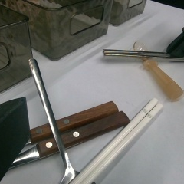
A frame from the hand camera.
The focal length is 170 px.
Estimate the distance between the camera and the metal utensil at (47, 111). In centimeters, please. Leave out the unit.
16.5
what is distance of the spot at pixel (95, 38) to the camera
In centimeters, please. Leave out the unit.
31.5
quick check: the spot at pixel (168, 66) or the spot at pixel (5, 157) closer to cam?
spot at pixel (5, 157)
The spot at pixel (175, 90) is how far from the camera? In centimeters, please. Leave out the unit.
21.7
